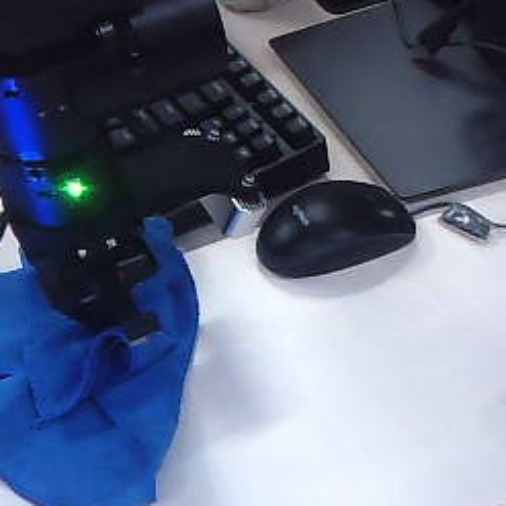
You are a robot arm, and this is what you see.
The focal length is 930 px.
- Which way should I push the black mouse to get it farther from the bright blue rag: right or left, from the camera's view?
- Right.
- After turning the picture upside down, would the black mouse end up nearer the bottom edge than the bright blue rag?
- Yes.
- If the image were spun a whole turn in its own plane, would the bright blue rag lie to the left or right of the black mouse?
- Left.
